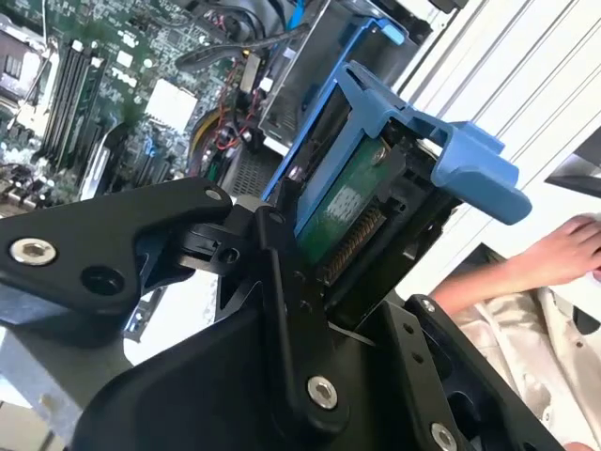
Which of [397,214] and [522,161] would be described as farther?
[522,161]

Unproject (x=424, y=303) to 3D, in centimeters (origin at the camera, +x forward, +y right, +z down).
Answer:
(11.8, 4.0, 2.5)

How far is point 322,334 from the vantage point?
7.7 cm

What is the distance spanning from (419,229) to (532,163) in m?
0.46

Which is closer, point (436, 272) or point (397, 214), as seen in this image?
point (397, 214)

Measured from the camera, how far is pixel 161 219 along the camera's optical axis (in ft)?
0.29

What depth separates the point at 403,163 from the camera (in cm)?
8.9

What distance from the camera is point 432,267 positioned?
545 millimetres

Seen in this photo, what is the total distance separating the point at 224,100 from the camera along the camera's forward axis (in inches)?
16.02

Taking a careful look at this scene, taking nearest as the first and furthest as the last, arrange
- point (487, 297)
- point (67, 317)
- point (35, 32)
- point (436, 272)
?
point (67, 317), point (35, 32), point (436, 272), point (487, 297)

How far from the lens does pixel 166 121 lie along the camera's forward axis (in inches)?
16.36

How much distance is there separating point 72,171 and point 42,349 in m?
0.45

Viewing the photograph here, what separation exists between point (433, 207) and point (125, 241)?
0.07 meters

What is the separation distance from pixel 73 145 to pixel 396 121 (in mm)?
428

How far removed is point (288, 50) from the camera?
1.023 ft

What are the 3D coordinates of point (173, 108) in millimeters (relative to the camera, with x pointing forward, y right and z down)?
(409, -139, -127)

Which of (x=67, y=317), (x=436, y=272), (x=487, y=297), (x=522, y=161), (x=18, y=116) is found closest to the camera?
(x=67, y=317)

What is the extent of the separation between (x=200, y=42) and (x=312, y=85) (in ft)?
0.41

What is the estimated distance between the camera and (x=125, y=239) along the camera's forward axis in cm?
7.7

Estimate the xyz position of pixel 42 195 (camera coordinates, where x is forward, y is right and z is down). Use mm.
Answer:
(458, -319, -35)

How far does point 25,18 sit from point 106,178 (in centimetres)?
17.1

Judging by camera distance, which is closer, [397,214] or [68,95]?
[397,214]

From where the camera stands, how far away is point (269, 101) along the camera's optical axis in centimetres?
33.3
